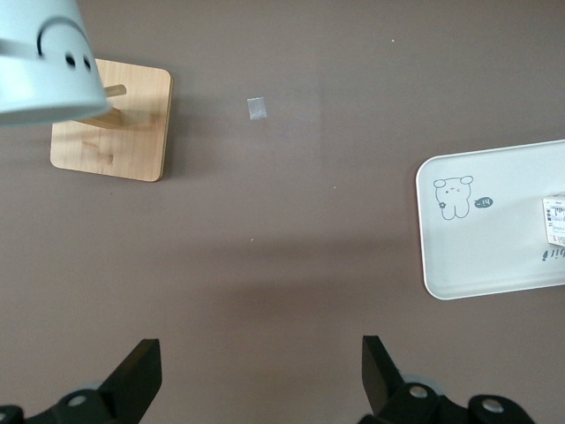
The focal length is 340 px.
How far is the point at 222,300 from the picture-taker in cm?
53.2

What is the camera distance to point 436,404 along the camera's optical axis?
0.099 metres

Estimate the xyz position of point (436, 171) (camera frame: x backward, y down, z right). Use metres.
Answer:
(-0.509, -0.066, 0.226)

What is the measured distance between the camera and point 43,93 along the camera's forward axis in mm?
222

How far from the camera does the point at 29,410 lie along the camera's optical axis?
0.550 metres

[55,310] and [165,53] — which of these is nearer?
[165,53]

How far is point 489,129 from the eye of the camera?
1.654 feet

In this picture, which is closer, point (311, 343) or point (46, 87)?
point (46, 87)

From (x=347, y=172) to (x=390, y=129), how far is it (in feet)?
0.293

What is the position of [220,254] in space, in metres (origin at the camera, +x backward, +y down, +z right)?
(-0.523, 0.060, -0.099)

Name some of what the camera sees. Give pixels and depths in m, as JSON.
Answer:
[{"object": "tray", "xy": [477, 248], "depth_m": 0.524}, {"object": "cup", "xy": [44, 62], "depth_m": 0.220}]

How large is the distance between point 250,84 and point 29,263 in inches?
17.11

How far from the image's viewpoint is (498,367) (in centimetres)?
54.9

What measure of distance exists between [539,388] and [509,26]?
1.852ft

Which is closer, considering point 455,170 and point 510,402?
point 510,402

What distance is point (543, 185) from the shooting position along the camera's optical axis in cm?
51.4

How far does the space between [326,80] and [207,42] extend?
179 mm

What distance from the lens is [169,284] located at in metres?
0.528
